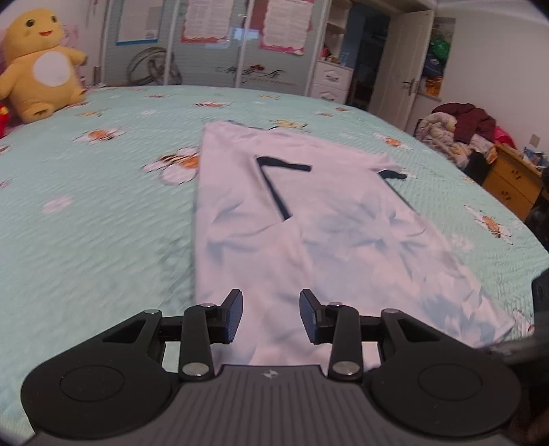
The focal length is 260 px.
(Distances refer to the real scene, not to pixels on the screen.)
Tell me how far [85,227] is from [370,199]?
1.433ft

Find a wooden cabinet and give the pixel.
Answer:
[511, 178]

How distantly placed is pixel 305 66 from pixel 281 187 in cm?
223.9

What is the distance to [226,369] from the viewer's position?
61mm

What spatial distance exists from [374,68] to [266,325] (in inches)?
154.94

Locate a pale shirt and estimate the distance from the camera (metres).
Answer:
[308, 220], 0.327 metres

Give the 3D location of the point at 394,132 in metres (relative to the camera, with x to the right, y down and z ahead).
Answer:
(0.617, -0.494, 1.092)

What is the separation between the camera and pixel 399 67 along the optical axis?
2287mm

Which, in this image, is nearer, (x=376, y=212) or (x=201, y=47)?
(x=376, y=212)

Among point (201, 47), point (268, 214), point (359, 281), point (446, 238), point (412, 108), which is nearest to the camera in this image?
point (359, 281)

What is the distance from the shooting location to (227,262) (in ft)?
0.809

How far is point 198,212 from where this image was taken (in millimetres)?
306

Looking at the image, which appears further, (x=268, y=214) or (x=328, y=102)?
(x=328, y=102)

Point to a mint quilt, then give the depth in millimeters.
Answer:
(96, 222), 261 millimeters

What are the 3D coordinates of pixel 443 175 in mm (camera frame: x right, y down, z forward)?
(598, -197, 715)

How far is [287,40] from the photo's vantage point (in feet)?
6.022

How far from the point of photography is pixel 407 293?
24.9 centimetres

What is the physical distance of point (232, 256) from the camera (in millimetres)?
255

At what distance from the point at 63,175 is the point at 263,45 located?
221.2cm

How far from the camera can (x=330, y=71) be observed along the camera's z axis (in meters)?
2.065
